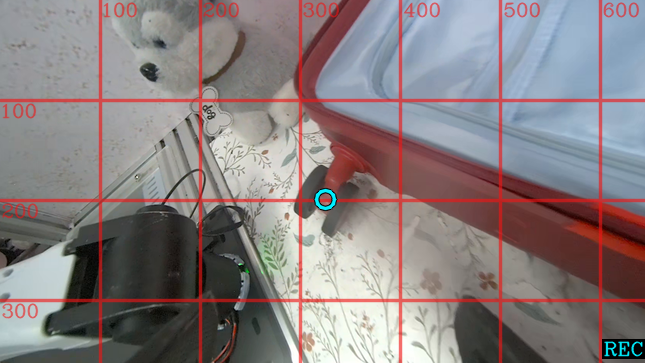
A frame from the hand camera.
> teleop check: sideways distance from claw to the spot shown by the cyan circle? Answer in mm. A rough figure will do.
Left: 13 millimetres
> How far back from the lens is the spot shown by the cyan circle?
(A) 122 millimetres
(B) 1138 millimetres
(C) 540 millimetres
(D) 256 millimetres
D
